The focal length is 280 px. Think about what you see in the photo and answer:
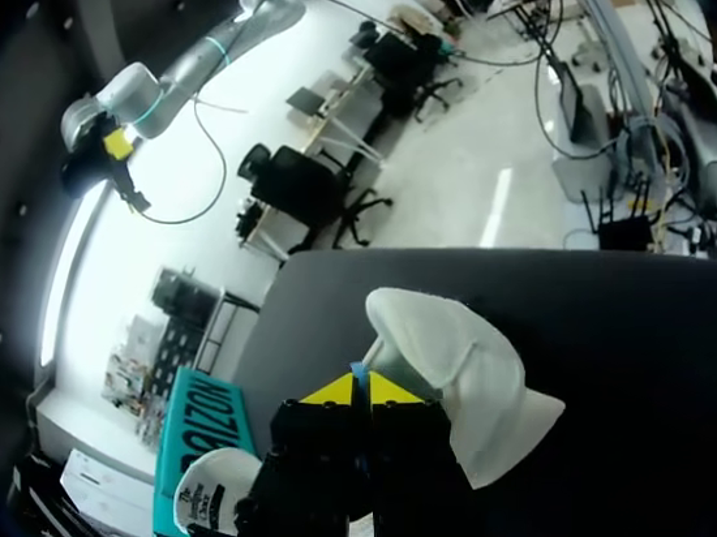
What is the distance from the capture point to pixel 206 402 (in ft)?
1.43

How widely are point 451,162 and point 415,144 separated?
2.421ft

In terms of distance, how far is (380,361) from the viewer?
14.0 cm

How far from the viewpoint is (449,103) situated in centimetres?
218.9

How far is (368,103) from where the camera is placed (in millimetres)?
3194

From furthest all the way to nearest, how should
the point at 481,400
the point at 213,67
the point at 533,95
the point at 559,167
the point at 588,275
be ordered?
the point at 533,95
the point at 559,167
the point at 213,67
the point at 588,275
the point at 481,400

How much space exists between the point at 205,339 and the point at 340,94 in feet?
9.80

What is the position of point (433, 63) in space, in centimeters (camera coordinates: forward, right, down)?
(235.1, 81.8, -228.3)

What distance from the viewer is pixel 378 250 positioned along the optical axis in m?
0.37

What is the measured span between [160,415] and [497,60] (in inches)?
201.61

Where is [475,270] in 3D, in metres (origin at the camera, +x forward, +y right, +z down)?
(0.222, 0.100, 0.002)

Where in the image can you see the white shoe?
[467, 373]

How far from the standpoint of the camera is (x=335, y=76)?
3.02 metres

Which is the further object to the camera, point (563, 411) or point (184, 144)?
point (184, 144)

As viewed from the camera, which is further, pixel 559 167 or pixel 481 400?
pixel 559 167

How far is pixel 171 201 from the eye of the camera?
2.31 meters

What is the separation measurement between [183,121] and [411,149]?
2462 millimetres

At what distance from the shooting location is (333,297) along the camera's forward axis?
412 millimetres
